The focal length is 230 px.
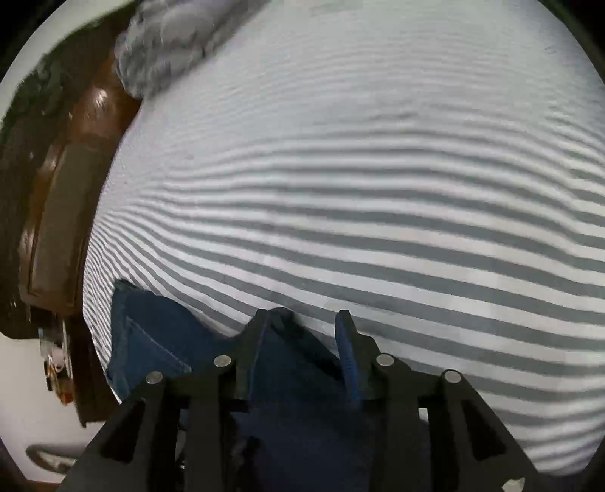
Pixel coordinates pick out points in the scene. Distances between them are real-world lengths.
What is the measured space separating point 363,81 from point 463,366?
0.799 feet

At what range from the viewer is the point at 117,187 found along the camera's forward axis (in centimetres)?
50.5

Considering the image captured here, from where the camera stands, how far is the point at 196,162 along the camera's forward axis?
272 millimetres

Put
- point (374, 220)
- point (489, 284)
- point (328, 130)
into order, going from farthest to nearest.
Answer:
point (328, 130) > point (374, 220) > point (489, 284)

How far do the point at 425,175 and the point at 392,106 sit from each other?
73 millimetres

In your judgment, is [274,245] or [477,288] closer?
[477,288]

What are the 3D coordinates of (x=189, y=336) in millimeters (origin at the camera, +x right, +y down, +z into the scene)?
(-99, 73, 184)

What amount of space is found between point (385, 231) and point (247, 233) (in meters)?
0.114

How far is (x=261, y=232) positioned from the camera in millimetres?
189

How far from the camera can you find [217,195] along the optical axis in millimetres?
230

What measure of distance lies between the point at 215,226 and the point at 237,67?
31.7 cm

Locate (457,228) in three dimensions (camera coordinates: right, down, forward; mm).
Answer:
(96, -16, 117)

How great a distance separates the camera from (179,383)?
64 mm

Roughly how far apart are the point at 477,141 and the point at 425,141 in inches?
1.67

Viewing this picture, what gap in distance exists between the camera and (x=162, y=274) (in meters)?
0.262

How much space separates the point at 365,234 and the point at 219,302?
0.138 m

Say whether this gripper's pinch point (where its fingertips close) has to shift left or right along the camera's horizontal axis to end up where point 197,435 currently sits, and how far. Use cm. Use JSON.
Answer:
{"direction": "left", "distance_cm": 2.8}

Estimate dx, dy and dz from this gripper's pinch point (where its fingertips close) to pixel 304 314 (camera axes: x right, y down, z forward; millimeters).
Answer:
(3, 4, 27)

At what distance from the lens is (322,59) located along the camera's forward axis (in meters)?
0.204

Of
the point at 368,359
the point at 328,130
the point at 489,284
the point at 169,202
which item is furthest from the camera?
the point at 169,202

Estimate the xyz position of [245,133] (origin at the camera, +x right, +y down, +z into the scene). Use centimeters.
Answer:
(-6.1, -13.7, 23.2)

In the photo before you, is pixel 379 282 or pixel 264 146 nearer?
pixel 379 282

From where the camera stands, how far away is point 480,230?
109 mm

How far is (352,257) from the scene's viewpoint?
0.485 feet

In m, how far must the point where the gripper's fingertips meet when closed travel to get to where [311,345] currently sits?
0.025

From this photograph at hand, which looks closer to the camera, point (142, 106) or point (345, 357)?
point (345, 357)

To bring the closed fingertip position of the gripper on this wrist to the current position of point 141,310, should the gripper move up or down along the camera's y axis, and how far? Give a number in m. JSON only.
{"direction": "down", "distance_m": 0.028}
